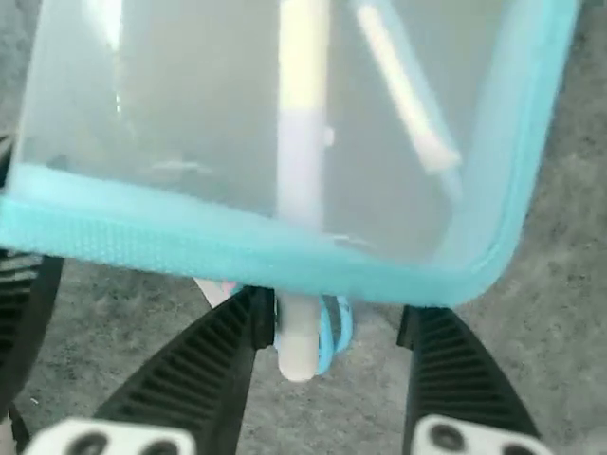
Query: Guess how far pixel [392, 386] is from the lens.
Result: 22.1 centimetres
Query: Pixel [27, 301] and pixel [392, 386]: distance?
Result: 17.2 centimetres
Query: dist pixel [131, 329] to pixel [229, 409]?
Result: 14.2 centimetres
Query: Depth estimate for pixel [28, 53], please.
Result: 16.6 centimetres
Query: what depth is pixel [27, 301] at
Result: 10.7 centimetres
